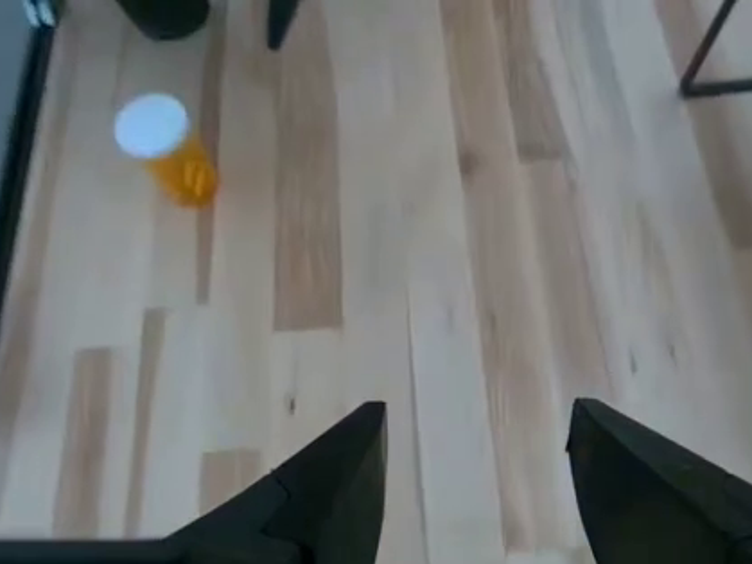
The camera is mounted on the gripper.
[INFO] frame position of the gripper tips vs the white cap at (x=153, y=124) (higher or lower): Lower
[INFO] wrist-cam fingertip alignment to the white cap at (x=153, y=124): Left: 18.4 centimetres / up: 4.6 centimetres
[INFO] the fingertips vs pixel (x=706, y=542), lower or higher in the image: Higher
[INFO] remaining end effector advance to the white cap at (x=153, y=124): 28.9 centimetres
